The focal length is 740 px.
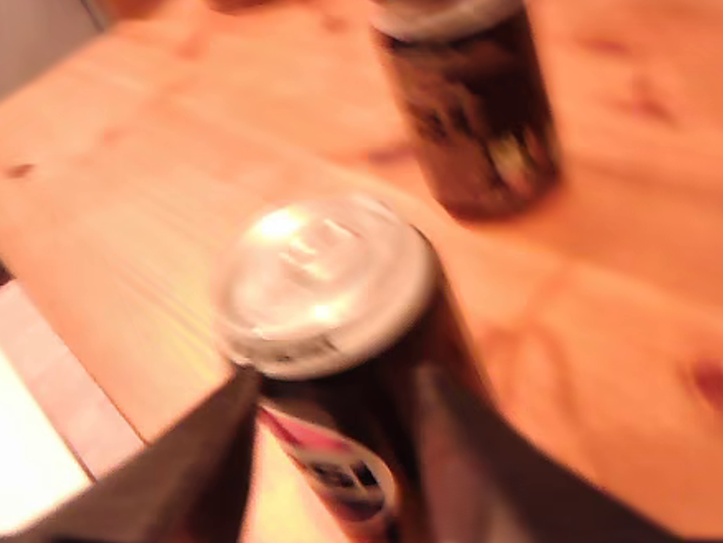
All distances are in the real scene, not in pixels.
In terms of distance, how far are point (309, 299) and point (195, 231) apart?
0.916 ft

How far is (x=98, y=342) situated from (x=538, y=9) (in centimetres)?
34.8

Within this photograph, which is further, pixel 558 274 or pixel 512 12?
pixel 558 274

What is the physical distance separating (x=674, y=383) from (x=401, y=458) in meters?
0.118

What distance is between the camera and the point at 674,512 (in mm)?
233

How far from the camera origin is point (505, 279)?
0.327 m

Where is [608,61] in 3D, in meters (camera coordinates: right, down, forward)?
(0.138, -0.117, 0.420)

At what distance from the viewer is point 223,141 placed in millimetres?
518

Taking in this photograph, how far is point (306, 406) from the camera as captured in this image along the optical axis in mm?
181

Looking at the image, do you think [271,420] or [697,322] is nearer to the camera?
[271,420]

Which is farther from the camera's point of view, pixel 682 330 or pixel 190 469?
pixel 682 330

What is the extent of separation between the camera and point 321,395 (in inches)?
7.02

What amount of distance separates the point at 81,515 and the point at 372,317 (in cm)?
10.0

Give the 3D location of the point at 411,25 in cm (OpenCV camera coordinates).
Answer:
(2.0, -9.7, 29.1)

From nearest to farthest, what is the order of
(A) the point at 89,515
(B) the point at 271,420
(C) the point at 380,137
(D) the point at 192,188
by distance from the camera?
(A) the point at 89,515 → (B) the point at 271,420 → (C) the point at 380,137 → (D) the point at 192,188

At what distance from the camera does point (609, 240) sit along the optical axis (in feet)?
1.054

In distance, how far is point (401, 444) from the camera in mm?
193

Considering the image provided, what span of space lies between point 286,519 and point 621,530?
0.214m

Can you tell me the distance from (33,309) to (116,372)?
0.355ft

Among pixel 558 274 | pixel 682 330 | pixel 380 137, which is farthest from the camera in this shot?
pixel 380 137

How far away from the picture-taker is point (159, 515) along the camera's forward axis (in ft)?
0.270

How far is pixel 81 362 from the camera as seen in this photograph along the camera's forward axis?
39.2 cm

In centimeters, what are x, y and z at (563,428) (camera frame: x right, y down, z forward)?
(7.0, 5.4, 26.6)
